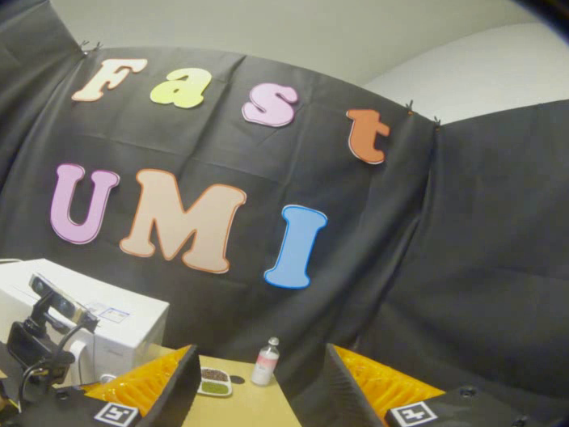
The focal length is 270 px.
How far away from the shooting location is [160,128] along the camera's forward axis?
81.6cm

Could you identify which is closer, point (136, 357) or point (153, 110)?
point (136, 357)

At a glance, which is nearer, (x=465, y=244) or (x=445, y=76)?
(x=465, y=244)

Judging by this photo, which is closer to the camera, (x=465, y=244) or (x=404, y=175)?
(x=465, y=244)

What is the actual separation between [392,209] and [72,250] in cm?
118.5

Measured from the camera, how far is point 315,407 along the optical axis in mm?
775

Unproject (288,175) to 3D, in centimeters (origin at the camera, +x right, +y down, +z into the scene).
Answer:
(1.6, -14.9, 89.4)

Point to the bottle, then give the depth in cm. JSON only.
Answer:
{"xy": [265, 361], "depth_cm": 64.5}

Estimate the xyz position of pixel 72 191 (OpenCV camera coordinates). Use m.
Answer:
(-0.758, -0.117, 0.700)

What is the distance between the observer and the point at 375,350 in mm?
795

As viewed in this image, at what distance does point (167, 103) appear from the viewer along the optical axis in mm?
841

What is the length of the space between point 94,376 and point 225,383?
42.6cm

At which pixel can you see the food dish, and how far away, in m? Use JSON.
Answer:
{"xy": [214, 381], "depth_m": 0.579}

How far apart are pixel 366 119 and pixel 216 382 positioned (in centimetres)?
121.8

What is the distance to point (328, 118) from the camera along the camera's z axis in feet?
3.19

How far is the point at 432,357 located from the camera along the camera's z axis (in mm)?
583

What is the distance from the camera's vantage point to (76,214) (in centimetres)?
69.6

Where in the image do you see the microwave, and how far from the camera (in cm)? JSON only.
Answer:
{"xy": [111, 323], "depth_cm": 35.6}

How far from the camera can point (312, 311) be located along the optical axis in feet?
2.73

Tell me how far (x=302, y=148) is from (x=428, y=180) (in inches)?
21.68
